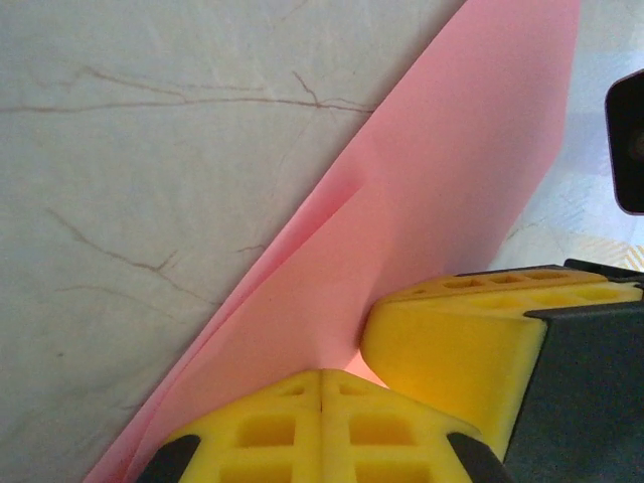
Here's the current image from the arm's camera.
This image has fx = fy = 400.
Depth comparison of point (374,76) and point (630,202): the farther is point (630,202).
Taking depth into account, point (334,160) and point (357,414) are 4.8cm apart.
The z-distance from the camera to point (484,416) is 7.9cm.
In the depth comparison of point (580,169) and point (334,160), the closer one is point (334,160).
The camera sees point (357,414) at a depth of 7.0cm.
